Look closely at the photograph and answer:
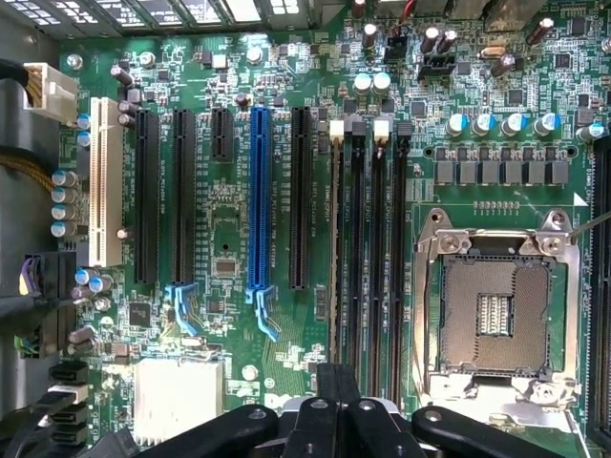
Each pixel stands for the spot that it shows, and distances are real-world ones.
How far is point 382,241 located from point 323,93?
0.08 metres

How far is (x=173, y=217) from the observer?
19.5cm

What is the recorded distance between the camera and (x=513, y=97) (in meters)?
0.18

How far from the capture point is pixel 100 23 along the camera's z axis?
19.0cm

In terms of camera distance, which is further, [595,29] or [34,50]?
[34,50]

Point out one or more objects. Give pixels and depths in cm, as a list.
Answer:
- empty processor socket [495,305]: 18.2 cm

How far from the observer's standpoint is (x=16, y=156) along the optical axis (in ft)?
0.60

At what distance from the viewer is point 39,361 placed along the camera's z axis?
0.20 metres

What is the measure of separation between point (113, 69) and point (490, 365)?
0.789ft

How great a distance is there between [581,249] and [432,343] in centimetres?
8.4

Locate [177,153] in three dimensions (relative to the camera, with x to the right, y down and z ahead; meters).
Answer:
(-0.064, -0.041, 0.189)

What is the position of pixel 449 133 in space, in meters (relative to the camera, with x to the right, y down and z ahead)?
(0.071, -0.049, 0.184)

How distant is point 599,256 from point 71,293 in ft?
0.87

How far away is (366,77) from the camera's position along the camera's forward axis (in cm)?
18.0

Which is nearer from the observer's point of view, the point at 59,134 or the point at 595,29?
the point at 595,29

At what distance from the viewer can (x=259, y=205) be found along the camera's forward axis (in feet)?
0.62

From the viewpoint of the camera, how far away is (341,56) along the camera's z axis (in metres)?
0.19
